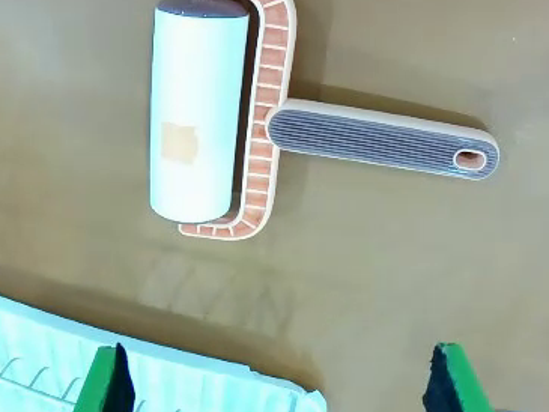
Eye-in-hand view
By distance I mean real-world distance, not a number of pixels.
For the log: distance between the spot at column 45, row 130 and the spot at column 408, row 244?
Around 22.8 centimeters

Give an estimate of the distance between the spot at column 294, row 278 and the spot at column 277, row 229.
Around 3.7 centimeters

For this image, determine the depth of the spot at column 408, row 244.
Around 30.8 centimeters

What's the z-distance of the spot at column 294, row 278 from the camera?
Around 33.6 centimeters

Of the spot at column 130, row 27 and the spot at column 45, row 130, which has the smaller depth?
The spot at column 130, row 27

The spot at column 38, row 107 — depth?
Around 30.6 centimeters

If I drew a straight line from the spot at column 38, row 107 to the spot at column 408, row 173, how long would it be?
Around 22.0 centimeters

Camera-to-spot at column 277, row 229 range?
Around 31.9 centimeters

